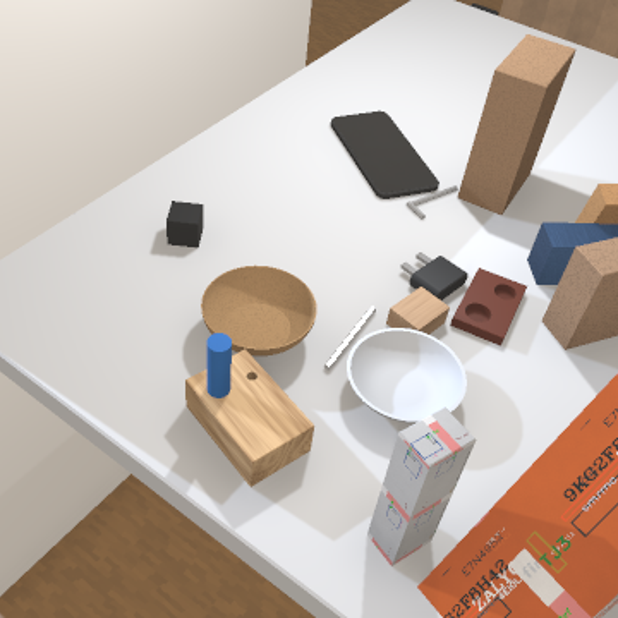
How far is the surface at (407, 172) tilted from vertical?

approx. 90°

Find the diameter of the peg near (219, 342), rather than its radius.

approx. 1.7cm

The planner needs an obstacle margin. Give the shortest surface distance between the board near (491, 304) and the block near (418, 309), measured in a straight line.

approx. 0.5cm

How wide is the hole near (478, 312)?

approx. 2.3cm

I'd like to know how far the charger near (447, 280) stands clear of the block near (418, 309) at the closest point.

approx. 0.8cm

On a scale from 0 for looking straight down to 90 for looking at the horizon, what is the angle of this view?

approx. 44°

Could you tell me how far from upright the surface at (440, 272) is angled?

approx. 89°

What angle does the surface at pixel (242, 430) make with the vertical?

approx. 89°

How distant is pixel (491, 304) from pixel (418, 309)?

approx. 7.4cm

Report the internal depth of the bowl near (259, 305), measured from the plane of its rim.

approx. 2.7cm

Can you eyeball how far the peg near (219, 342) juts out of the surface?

approx. 5.3cm

